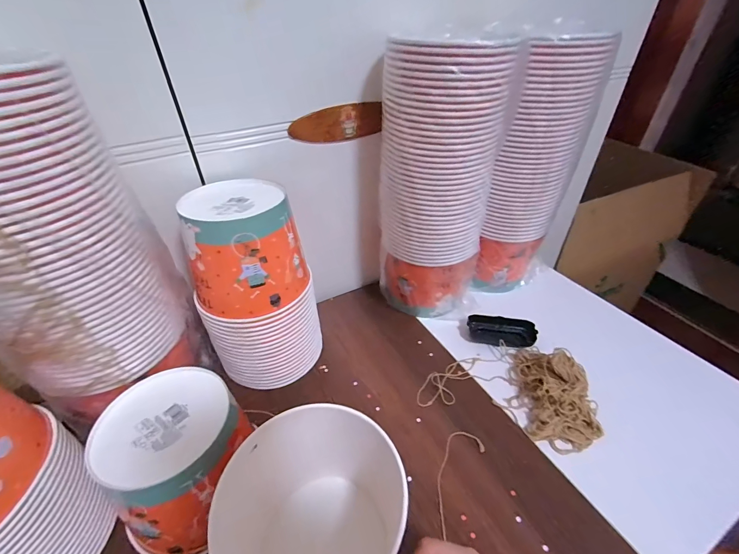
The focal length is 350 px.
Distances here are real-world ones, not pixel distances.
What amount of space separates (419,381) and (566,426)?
0.202m

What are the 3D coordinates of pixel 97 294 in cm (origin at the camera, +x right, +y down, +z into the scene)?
(-25.8, 1.7, 32.9)

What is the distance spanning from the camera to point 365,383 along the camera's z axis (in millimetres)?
530

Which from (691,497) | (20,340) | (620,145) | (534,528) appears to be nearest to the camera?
(20,340)

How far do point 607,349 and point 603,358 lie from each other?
24 millimetres

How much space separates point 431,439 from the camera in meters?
0.464

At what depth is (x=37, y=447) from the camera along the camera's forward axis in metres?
0.315

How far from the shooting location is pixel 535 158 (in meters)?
0.508

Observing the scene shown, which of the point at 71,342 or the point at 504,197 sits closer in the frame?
the point at 71,342

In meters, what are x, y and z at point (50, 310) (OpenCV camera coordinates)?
(-0.287, 0.030, 0.312)

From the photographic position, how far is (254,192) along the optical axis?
464mm

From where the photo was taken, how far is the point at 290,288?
1.524 feet

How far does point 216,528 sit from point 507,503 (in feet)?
1.037

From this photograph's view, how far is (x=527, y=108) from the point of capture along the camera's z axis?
1.542 ft

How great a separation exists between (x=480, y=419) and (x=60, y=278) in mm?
505

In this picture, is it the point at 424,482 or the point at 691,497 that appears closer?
the point at 424,482

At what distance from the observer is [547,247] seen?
1082 mm

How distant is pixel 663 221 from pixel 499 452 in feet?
4.421

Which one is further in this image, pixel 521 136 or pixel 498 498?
pixel 521 136

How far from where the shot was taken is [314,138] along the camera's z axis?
0.514 metres

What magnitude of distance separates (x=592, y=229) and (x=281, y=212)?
1.435 meters

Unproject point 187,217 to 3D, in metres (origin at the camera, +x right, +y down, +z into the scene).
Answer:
(-0.205, -0.067, 0.391)

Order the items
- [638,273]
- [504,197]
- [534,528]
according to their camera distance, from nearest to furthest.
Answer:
[534,528] < [504,197] < [638,273]
